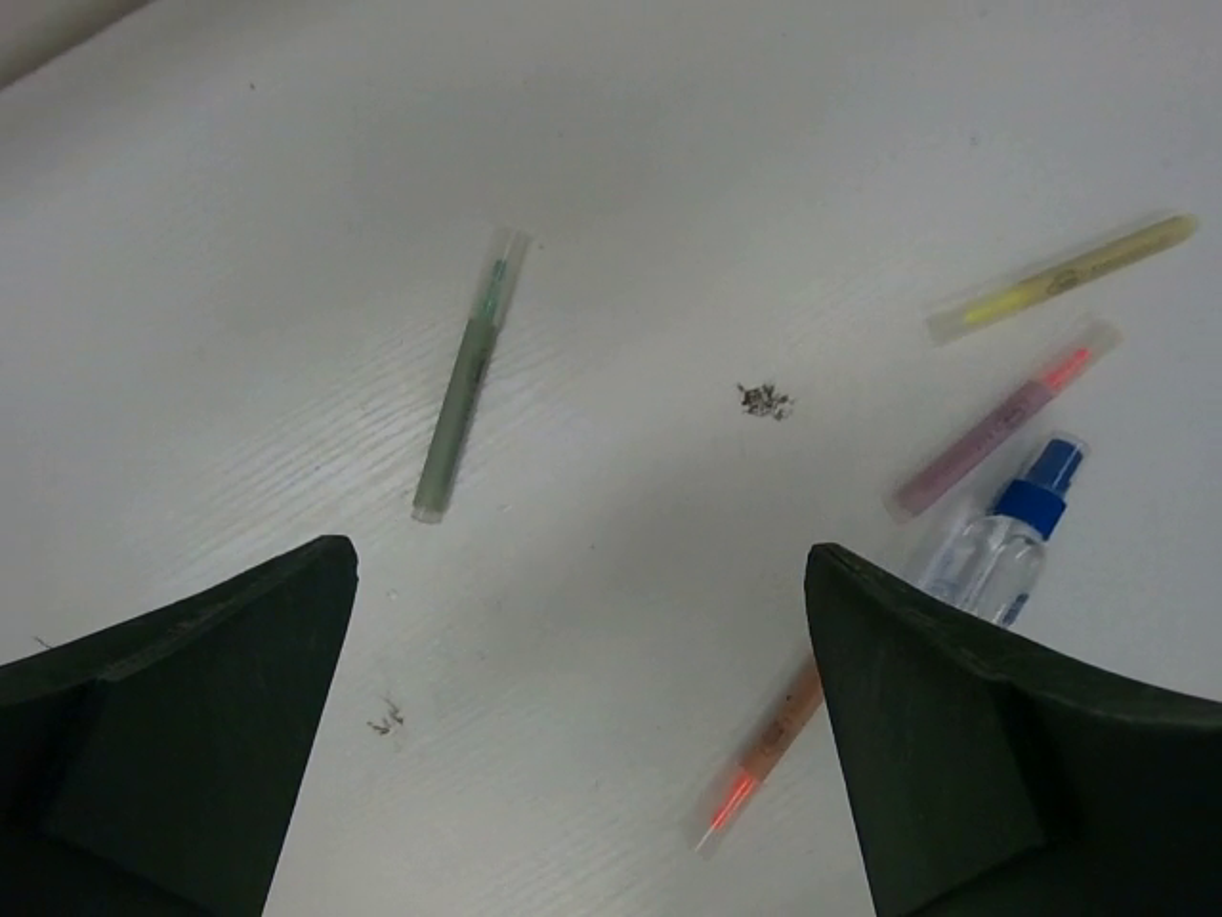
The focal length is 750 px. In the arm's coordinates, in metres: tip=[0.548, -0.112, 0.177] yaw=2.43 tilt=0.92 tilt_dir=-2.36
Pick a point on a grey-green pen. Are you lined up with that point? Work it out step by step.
Grey-green pen: pixel (493, 297)
Where the gripper would land if lowered vertically: (556, 526)
Offset right in the picture ~ -0.025 m
Offset up in the picture ~ 0.090 m
Picture right, in the arm's axes = (cos(yaw), sin(yaw)) = (cos(2.43), sin(2.43)) = (-0.757, 0.653)
Picture up, in the arm's axes = (-sin(yaw), cos(yaw)) = (-0.653, -0.757)
Move = offset right * picture right + offset up * picture up = -0.025 * (-0.757, 0.653) + 0.090 * (-0.653, -0.757) = (-0.040, -0.084) m
Target = tip + move = (0.548, -0.112) + (-0.040, -0.084) = (0.508, -0.196) m
Distance to move = sqrt((-0.040)**2 + (-0.084)**2) = 0.093 m
Lined up (within 0.02 m)? 0.093 >= 0.02, so no
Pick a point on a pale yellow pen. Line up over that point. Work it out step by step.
Pale yellow pen: pixel (1152, 239)
Where the gripper would land if lowered vertically: (556, 526)
Offset right in the picture ~ 0.248 m
Offset up in the picture ~ 0.119 m
Picture right, in the arm's axes = (cos(yaw), sin(yaw)) = (cos(2.43), sin(2.43)) = (-0.757, 0.653)
Picture up, in the arm's axes = (-sin(yaw), cos(yaw)) = (-0.653, -0.757)
Move = offset right * picture right + offset up * picture up = 0.248 * (-0.757, 0.653) + 0.119 * (-0.653, -0.757) = (-0.265, 0.072) m
Target = tip + move = (0.548, -0.112) + (-0.265, 0.072) = (0.283, -0.040) m
Distance to move = sqrt((-0.265)**2 + 0.072**2) = 0.275 m
Lined up already (within 0.02 m)? 0.275 >= 0.02, so no
